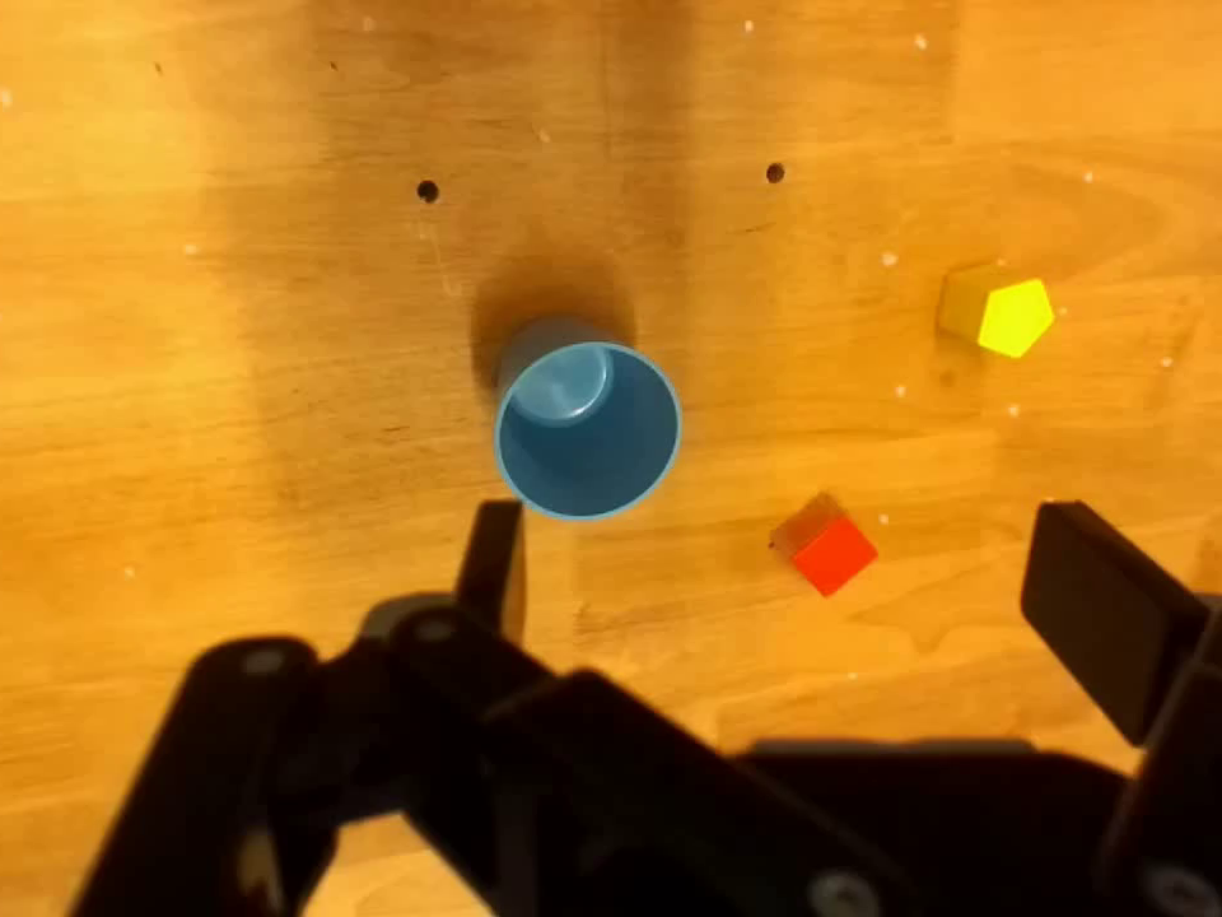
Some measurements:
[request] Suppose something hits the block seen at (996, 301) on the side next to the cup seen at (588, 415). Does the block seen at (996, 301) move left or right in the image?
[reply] Right
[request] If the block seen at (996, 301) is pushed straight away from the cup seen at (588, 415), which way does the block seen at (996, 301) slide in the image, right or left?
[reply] Right
